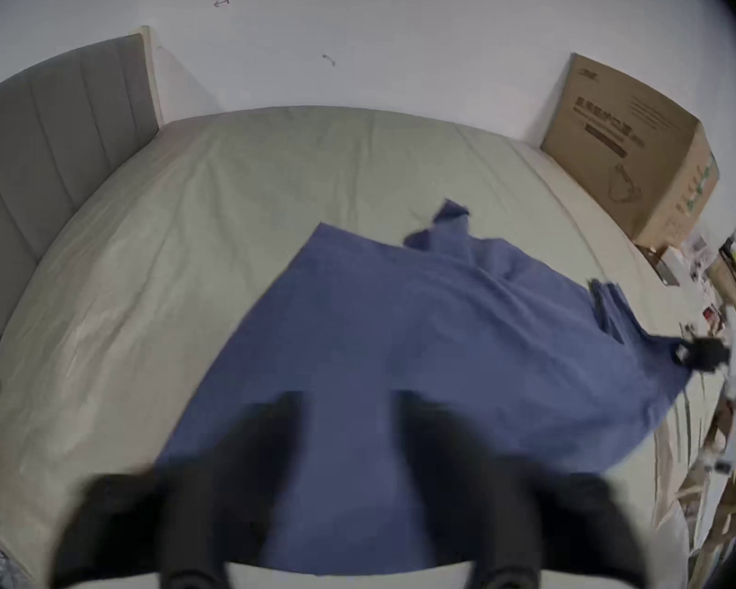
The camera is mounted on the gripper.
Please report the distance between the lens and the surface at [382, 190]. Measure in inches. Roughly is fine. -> 16 inches.
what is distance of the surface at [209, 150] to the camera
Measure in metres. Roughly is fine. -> 0.44 metres.
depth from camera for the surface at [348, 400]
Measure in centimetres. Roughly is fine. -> 19 centimetres.
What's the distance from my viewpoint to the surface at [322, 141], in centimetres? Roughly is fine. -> 50 centimetres.
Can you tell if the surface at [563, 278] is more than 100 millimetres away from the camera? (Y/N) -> Y.
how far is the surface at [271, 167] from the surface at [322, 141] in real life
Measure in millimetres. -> 156 millimetres.
